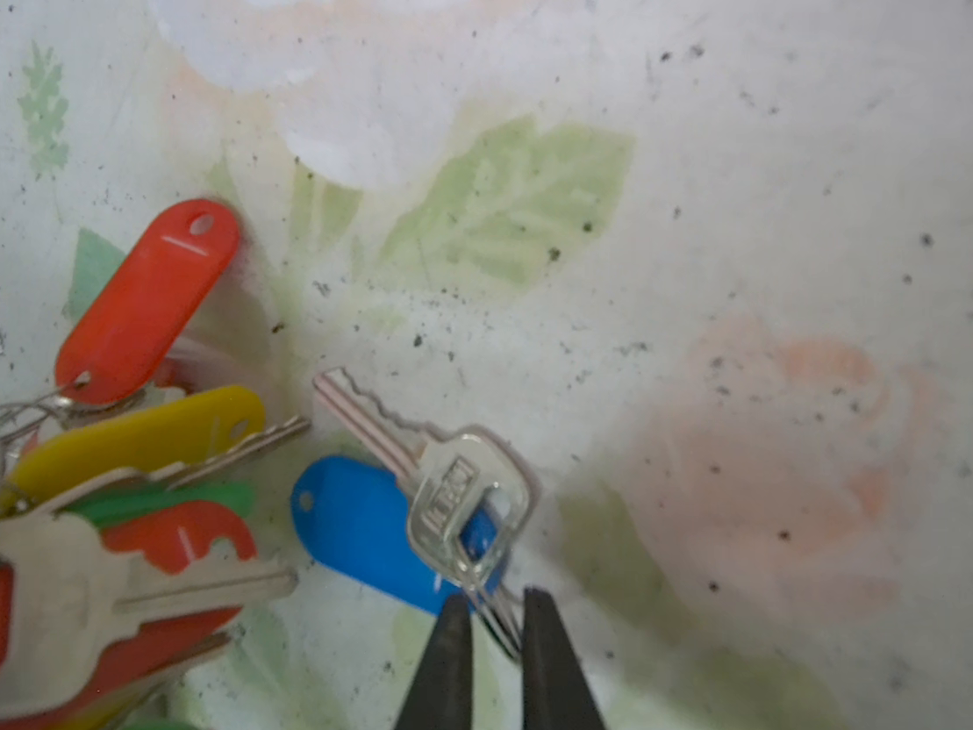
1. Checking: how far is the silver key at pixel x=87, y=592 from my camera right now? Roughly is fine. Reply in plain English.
Somewhere near 94 mm.
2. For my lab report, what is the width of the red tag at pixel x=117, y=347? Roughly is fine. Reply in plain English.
Probably around 19 mm.
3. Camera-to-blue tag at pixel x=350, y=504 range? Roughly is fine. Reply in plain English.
About 126 mm from the camera.
